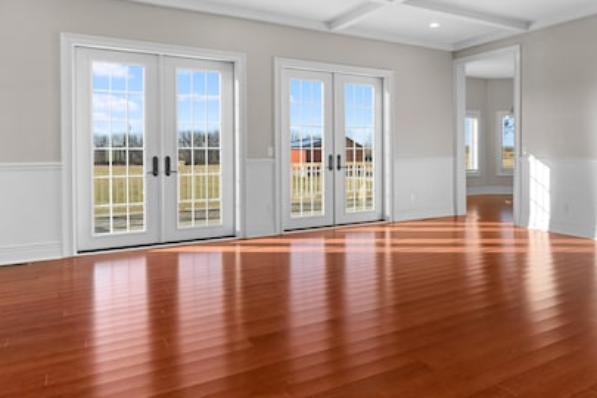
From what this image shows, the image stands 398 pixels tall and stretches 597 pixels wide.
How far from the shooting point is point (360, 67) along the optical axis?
6751 mm

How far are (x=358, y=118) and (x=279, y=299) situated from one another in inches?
160

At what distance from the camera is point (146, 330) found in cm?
310

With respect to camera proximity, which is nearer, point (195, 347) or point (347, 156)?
point (195, 347)

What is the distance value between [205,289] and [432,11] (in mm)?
4155

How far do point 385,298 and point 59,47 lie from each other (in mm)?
4184

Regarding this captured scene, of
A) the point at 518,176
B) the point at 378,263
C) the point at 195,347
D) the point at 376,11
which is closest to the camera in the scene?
the point at 195,347

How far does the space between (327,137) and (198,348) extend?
4387mm

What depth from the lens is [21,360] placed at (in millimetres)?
2768

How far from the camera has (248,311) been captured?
3351 mm

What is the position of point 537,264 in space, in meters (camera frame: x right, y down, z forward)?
(2.30, 0.63, 4.32)

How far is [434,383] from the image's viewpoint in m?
2.22

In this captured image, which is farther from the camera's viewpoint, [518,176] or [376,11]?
[518,176]

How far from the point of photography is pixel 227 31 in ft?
19.1

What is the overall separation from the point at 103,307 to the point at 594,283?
3.81 m

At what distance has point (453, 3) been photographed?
17.7 ft

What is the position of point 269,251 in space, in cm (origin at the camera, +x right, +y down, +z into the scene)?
(-30, 56, 530)

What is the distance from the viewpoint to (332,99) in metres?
6.65

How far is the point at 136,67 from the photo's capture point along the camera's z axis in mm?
5489

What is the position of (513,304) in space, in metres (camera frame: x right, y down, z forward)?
(1.54, 0.75, 3.24)

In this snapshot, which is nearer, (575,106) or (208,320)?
(208,320)

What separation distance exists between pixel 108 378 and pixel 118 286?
1732 millimetres

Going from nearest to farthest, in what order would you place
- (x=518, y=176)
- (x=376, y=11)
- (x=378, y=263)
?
(x=378, y=263) → (x=376, y=11) → (x=518, y=176)
